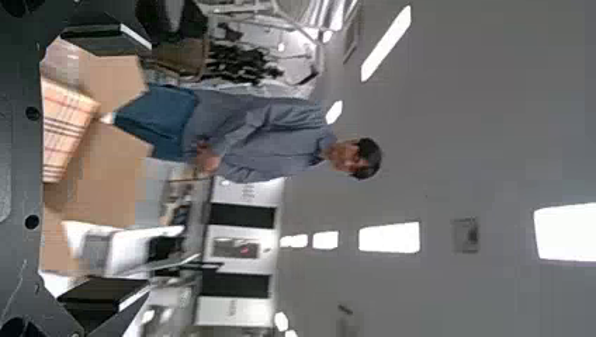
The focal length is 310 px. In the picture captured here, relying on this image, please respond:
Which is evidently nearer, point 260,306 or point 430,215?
point 430,215

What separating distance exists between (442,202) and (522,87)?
1046 millimetres

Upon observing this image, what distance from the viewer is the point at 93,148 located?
14.27 inches

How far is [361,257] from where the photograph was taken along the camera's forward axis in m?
3.935

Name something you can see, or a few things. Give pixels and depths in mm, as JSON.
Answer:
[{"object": "plaid box", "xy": [65, 129], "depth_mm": 305}]

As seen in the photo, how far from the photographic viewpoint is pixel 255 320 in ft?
28.331

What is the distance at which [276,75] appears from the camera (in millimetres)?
3131

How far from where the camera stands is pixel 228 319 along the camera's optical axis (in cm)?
856.8

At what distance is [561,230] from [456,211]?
2.669 ft

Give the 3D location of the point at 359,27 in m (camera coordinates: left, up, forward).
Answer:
(-0.994, 2.298, 4.954)

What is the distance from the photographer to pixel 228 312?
857.7cm

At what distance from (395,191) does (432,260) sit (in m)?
0.923

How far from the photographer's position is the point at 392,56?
3.725 meters

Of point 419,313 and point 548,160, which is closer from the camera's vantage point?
point 548,160

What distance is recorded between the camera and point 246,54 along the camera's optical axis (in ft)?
9.399

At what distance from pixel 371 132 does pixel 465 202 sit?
6.513 ft

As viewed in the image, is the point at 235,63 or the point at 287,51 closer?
the point at 235,63

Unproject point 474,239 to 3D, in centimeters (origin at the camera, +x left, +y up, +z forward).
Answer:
(-124.4, -51.0, 213.5)
